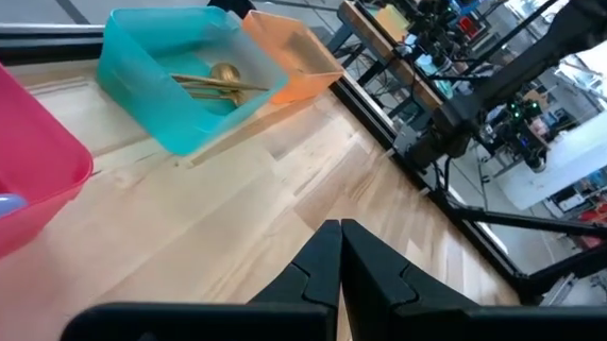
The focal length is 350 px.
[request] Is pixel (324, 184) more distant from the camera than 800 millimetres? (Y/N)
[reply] N
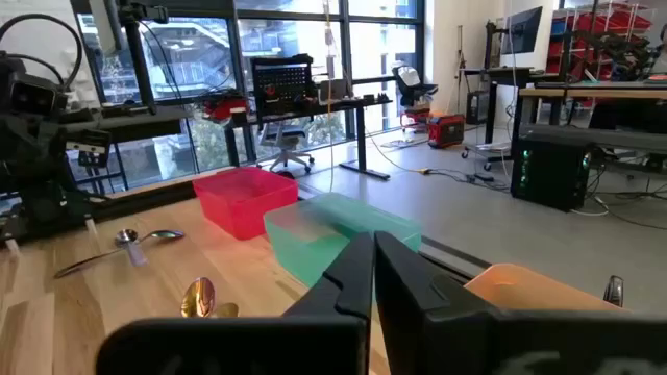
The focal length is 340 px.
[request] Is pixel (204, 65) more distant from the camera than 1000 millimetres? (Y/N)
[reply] Y
